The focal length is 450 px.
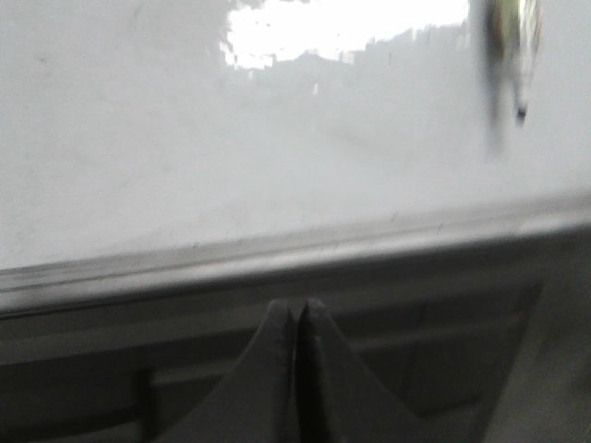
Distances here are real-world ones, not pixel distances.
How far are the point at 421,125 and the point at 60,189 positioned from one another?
0.191 metres

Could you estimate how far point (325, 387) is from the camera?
75 mm

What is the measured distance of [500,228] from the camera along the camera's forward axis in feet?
0.831

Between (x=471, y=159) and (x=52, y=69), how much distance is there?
0.746 ft

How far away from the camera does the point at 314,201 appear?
24.1cm

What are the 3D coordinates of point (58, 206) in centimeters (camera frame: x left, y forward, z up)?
(11.4, 22.0, -0.1)

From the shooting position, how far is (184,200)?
9.08 inches

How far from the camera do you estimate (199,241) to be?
228mm

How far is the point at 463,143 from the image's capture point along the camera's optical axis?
0.259m

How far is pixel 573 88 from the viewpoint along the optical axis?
274 mm

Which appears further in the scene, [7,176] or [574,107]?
[574,107]

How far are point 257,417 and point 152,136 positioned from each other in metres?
0.192

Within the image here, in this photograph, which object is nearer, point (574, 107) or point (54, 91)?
point (54, 91)

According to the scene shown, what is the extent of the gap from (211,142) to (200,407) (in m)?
0.183

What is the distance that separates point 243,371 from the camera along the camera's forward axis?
0.079 metres

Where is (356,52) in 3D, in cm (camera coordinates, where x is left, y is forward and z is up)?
(-3.4, 25.8, 8.5)

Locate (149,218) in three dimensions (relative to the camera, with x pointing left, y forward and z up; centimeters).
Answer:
(7.3, 22.6, -0.7)

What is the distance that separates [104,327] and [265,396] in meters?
0.191

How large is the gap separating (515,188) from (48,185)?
0.247 meters

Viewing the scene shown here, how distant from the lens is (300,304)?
24.6cm

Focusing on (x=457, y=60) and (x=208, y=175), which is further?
(x=457, y=60)
